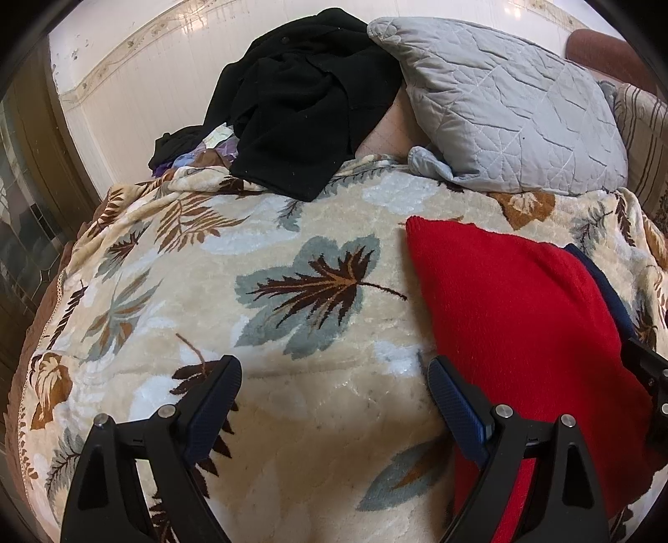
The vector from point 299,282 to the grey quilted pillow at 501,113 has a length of 36 cm.
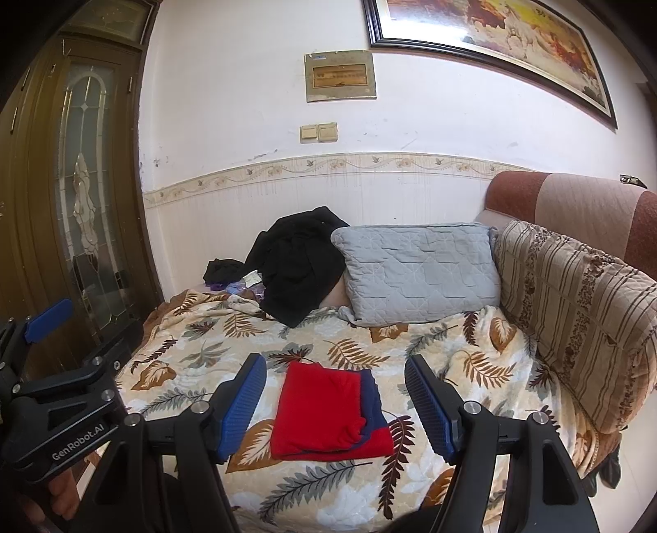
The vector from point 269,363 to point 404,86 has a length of 129 cm.
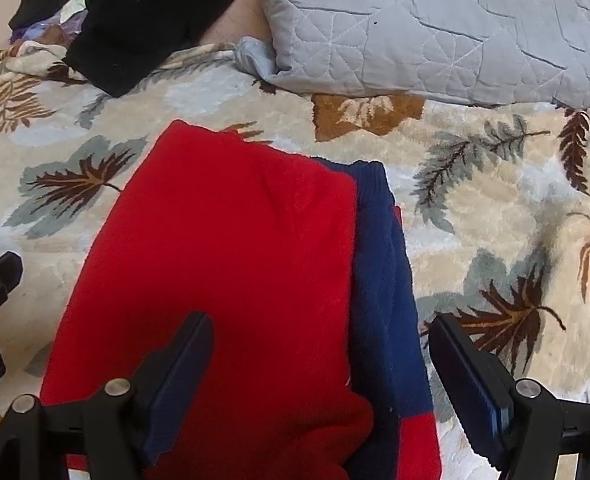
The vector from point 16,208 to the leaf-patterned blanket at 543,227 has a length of 50 cm.
